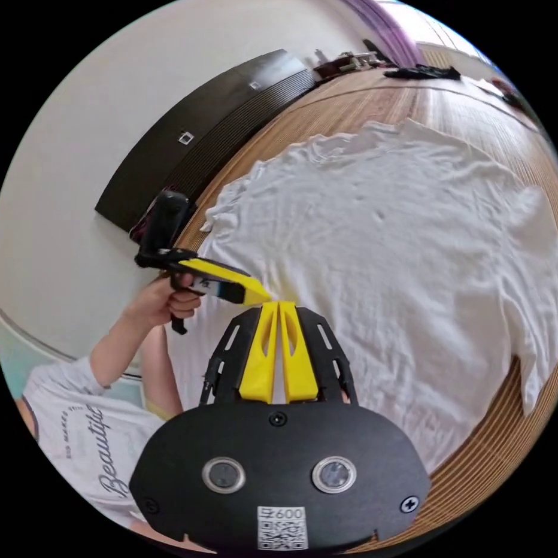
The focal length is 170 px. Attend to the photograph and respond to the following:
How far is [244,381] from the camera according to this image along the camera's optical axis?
0.199ft

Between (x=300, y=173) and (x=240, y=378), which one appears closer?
(x=240, y=378)

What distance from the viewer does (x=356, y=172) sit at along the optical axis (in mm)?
205

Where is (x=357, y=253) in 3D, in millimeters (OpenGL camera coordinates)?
(81, 27, -164)

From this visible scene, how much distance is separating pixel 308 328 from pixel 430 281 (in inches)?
4.67

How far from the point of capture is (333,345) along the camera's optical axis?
0.252 feet

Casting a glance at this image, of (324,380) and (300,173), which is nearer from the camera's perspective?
(324,380)

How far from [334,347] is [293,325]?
0.089 ft

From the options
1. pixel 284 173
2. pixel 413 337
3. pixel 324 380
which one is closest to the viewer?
pixel 324 380

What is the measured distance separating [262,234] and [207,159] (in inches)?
40.61

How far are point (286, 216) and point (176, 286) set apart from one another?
186mm

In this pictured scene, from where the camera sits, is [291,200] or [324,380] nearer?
[324,380]

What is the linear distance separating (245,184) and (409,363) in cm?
49.0

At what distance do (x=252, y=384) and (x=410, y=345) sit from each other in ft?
0.407

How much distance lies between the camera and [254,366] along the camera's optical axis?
68 mm

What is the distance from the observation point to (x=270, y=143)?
18.67 inches

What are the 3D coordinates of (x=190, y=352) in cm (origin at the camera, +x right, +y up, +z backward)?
(-16.6, -13.6, -27.2)

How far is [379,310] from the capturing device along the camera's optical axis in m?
0.130

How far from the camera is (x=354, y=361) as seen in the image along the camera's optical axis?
12.7 centimetres

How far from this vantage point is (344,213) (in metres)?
0.192

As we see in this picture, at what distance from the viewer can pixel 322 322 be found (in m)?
0.092

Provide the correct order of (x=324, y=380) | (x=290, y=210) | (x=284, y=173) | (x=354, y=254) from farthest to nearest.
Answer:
(x=284, y=173), (x=290, y=210), (x=354, y=254), (x=324, y=380)

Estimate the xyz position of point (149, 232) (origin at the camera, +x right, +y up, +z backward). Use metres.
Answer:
(-0.159, 0.059, -0.170)
